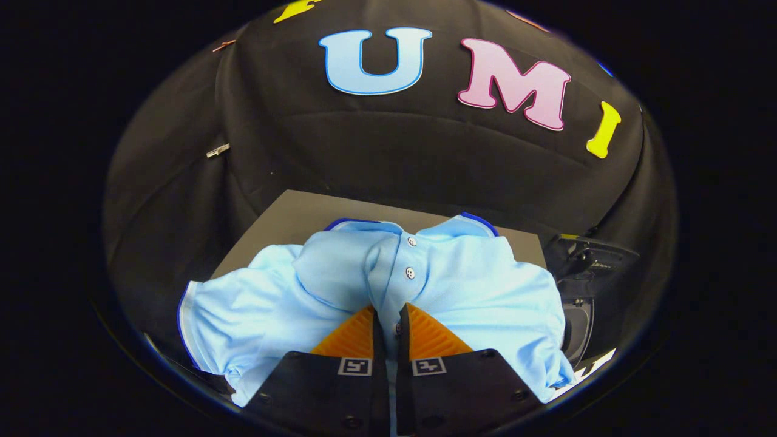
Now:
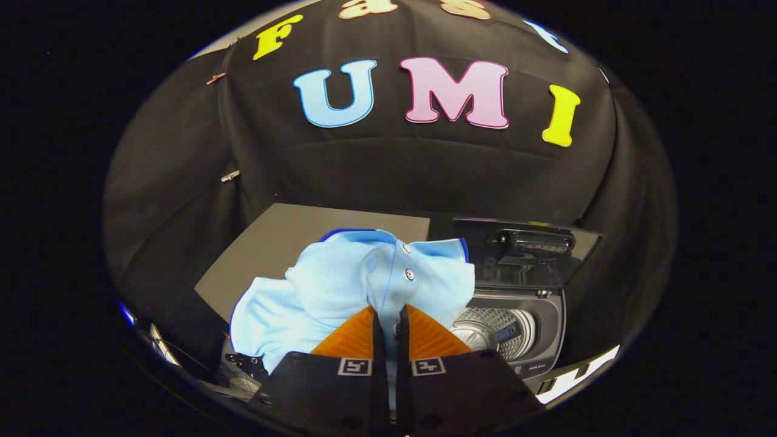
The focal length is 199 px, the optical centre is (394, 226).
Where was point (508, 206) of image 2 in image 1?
[538, 208]
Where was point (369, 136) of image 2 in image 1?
[409, 112]
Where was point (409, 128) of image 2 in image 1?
[458, 111]
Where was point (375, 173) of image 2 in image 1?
[405, 156]
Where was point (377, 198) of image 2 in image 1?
[400, 186]
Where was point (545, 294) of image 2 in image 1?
[581, 302]
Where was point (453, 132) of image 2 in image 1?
[506, 124]
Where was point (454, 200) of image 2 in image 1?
[488, 196]
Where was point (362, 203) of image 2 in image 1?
[380, 190]
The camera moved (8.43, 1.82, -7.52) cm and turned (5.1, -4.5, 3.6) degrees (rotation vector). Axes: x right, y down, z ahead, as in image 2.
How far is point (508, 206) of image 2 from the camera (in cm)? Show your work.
In image 1: (538, 208)
Lens distortion: too large to triangulate
Estimated depth ≈ 42.1 cm
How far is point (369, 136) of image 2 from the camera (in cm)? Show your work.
In image 1: (409, 112)
Lens distortion: too large to triangulate
Estimated depth ≈ 37.0 cm
